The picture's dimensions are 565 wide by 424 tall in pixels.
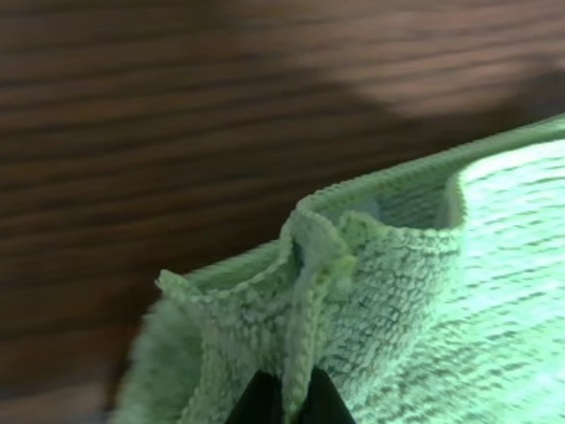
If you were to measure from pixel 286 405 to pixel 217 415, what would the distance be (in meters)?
0.022

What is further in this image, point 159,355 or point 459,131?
point 459,131

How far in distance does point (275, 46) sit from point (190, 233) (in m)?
0.052

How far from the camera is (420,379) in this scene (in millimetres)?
106

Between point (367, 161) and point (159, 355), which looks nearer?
point (159, 355)

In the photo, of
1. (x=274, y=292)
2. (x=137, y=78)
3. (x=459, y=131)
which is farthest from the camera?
(x=459, y=131)

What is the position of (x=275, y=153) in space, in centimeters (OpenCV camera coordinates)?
(-0.2, -1.5, 12.2)

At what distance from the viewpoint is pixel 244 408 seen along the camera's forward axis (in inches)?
2.89

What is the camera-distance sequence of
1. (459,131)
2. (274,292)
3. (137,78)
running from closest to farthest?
(274,292) < (137,78) < (459,131)

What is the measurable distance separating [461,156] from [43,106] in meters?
0.098

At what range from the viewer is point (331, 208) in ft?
0.351

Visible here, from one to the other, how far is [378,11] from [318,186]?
2.03 inches

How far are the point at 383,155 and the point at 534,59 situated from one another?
0.062m

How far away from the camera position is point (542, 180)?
0.117 metres

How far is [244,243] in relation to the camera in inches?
4.70

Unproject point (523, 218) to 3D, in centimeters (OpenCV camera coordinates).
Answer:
(5.9, 0.2, 11.6)

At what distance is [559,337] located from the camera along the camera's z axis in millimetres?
119

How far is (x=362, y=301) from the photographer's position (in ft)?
0.316

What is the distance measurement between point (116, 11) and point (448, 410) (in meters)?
0.120

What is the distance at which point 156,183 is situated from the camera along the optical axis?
0.371ft

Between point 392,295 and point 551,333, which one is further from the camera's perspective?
point 551,333

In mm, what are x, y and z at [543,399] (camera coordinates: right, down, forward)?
(66, 47, 117)

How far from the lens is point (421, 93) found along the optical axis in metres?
0.135
